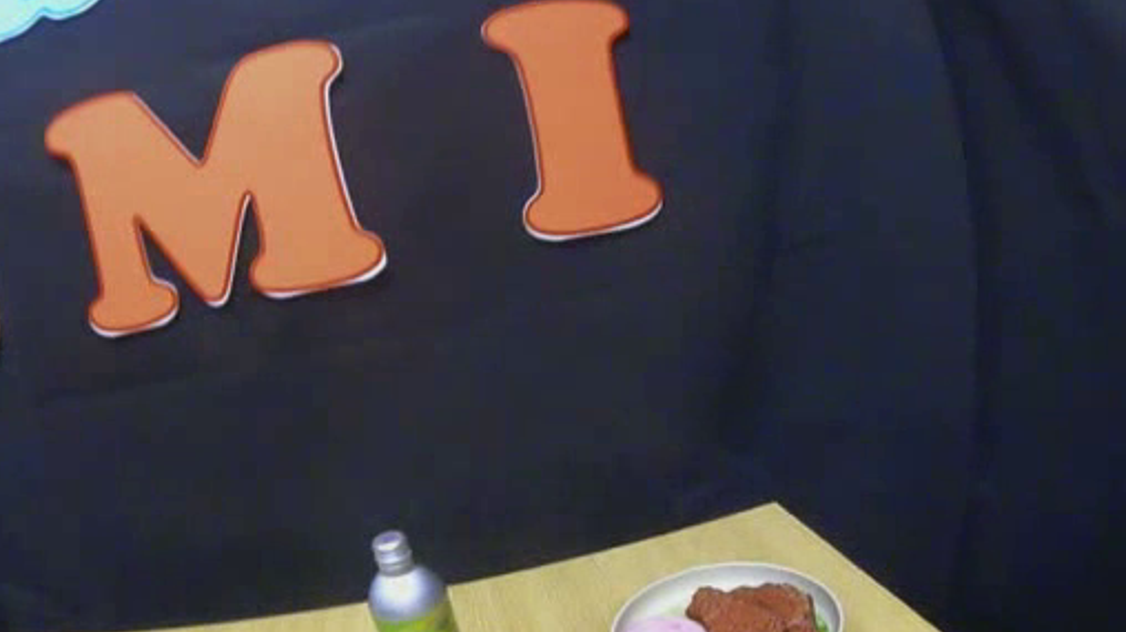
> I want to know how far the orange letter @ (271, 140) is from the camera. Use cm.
approx. 74.3 cm
